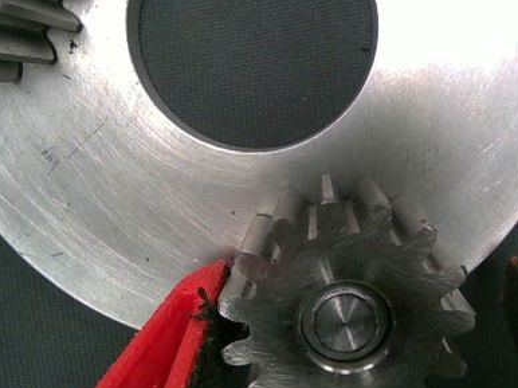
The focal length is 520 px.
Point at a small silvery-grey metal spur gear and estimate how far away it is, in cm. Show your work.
Position in the image: (340, 289)
Edge pixels: (249, 378), (433, 250)
Apparent size = sqrt((433 - 249)^2 + (378 - 250)^2) = 224 px
Actual size: about 3.7 cm
Depth = focal length * actual size / apparent size = 520 * 3.7 / 224 = 8.6 cm
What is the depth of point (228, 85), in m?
0.108
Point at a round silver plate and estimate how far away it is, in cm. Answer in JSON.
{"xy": [110, 196], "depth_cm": 10.4}
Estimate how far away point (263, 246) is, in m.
0.084
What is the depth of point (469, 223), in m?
0.107
